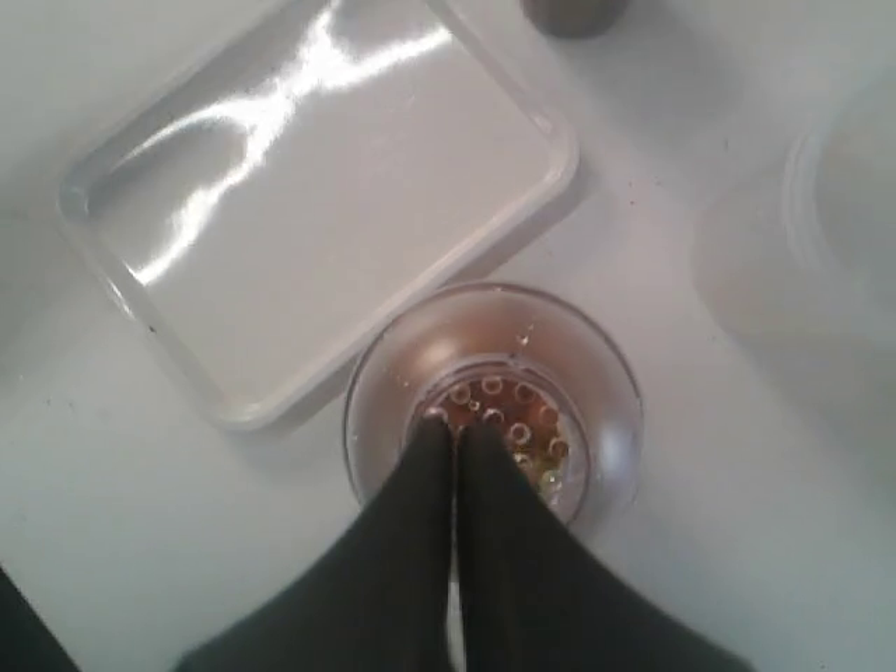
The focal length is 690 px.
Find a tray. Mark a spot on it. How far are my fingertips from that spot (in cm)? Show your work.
Where the fingertips would meet: at (454, 500), depth ~ 12.0 cm
Tray: at (324, 196), depth ~ 36.5 cm
Ahead = object depth - fingertip depth = 36.5 - 12.0 = 24.5 cm
Right of the fingertips ~ -6.6 cm
Down from the fingertips ~ -9.2 cm
Straight-line distance = sqrt(ahead**2 + right**2 + down**2) = sqrt(24.5**2 + (-6.6)**2 + (-9.2)**2) = 27.0 cm
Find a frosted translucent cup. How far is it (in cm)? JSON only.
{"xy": [840, 226], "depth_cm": 35.1}
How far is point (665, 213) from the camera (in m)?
0.356
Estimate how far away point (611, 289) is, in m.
0.354
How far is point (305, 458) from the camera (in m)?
0.353
